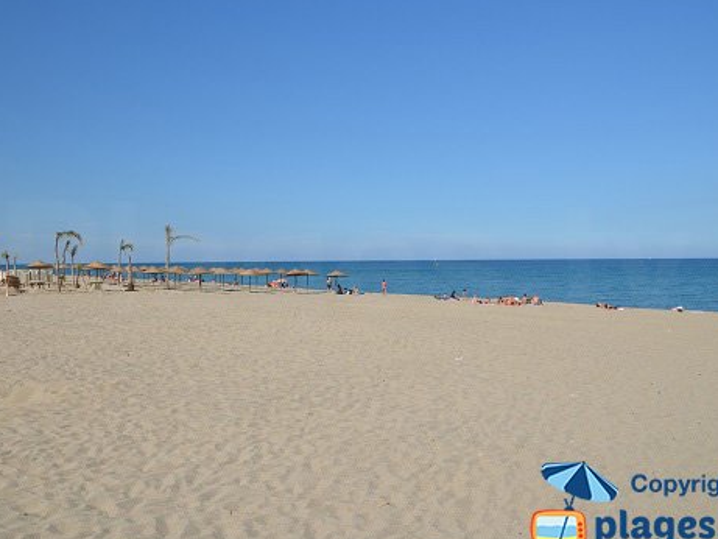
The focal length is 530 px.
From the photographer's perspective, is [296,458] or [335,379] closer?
[296,458]

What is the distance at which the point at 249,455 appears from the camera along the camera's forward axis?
5292 mm

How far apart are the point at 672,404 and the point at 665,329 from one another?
11788mm

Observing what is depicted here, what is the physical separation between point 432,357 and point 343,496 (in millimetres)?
6718

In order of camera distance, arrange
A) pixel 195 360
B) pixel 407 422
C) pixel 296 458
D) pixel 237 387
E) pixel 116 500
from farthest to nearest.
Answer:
pixel 195 360 > pixel 237 387 > pixel 407 422 > pixel 296 458 > pixel 116 500

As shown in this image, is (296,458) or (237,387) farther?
(237,387)

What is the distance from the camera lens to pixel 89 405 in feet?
22.3

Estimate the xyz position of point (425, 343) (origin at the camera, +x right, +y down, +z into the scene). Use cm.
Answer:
(161, 180, 1299)

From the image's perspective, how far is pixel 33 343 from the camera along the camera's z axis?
36.6ft

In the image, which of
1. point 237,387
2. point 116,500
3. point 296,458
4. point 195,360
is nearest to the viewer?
point 116,500

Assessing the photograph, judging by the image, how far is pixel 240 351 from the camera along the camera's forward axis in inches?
437

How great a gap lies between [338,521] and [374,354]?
7.13 metres

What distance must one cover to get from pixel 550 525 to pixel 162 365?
286 inches

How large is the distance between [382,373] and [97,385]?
4588 millimetres

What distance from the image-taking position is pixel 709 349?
13607mm

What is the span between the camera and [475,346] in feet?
41.8

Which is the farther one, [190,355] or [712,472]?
[190,355]

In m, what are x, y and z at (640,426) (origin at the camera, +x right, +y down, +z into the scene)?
(3.43, 1.92, 6.68)

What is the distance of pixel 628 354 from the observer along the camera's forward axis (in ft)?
40.8

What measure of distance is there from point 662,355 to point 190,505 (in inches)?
454

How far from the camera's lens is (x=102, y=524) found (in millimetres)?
3858

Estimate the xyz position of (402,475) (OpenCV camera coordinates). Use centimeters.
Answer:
(40, 190, 494)

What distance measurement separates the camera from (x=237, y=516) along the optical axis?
406cm
